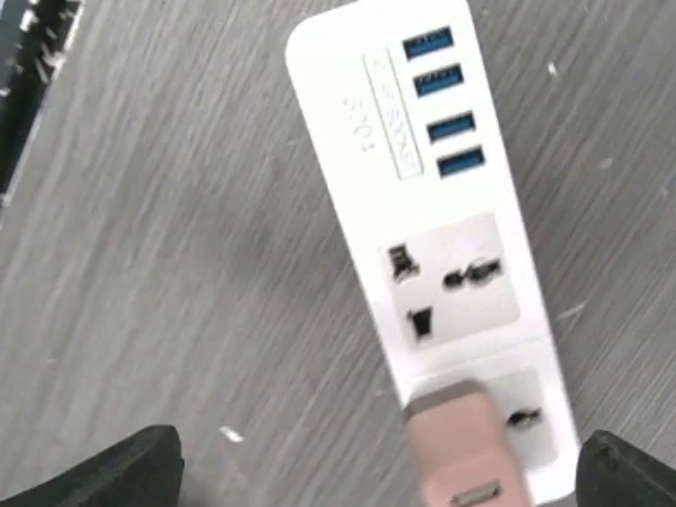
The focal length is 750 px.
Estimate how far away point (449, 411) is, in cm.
20.6
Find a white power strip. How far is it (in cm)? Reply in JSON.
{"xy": [383, 61], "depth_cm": 18.9}
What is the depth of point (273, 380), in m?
0.254
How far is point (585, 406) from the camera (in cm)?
26.2
